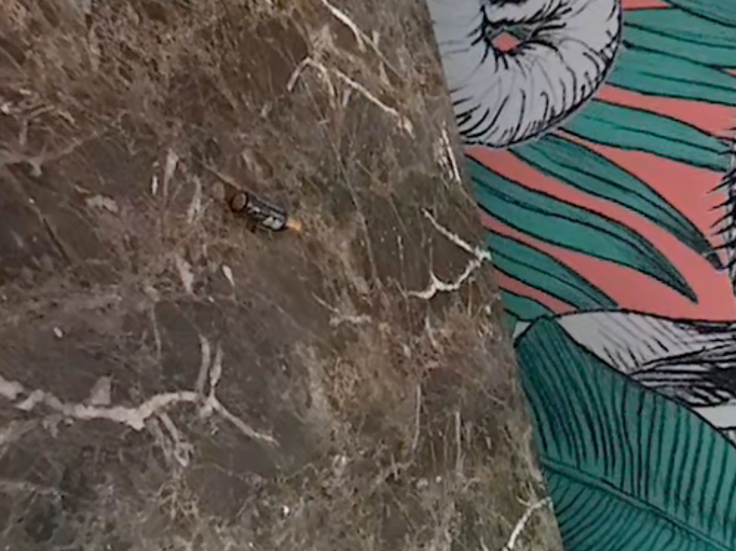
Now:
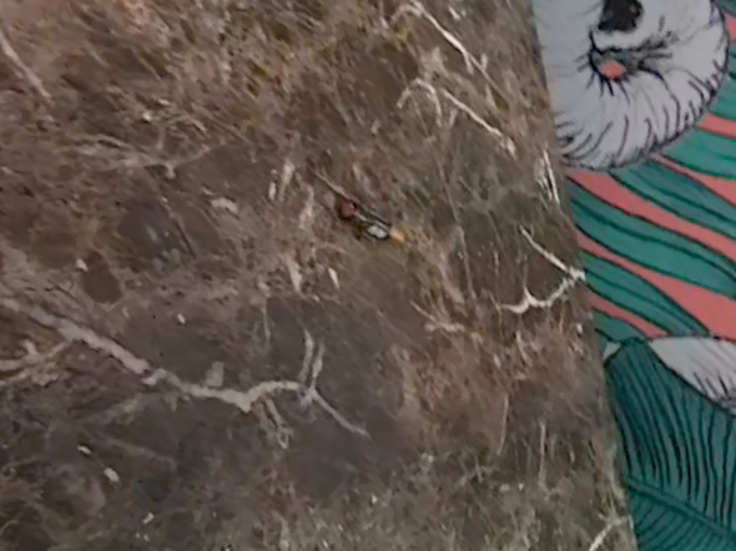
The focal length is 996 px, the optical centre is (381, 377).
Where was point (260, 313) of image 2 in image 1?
[149, 320]
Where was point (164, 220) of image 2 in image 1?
[32, 224]
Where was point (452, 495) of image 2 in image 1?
[369, 496]
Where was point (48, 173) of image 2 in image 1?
out of view
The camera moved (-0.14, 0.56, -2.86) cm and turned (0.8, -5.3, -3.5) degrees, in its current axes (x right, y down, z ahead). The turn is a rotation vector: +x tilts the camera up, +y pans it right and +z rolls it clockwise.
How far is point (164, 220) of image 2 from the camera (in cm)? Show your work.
Match in image 1: (32, 224)
Lens distortion: small, but non-square pixels can throw off triangulation
Estimated depth ≈ 36.5 cm
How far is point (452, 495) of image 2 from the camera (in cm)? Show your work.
Match in image 1: (369, 496)
Lens distortion: small, but non-square pixels can throw off triangulation
Estimated depth ≈ 51.3 cm
